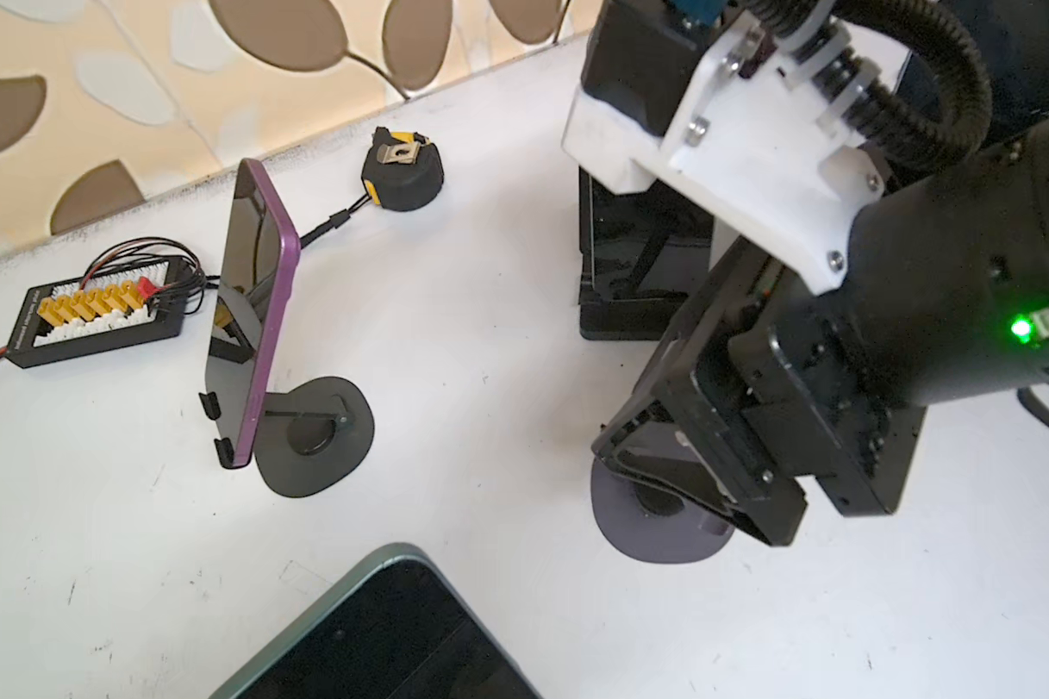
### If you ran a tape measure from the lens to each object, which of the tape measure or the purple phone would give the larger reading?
the tape measure

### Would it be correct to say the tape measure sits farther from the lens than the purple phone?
yes

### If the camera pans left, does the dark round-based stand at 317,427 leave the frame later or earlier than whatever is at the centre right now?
later

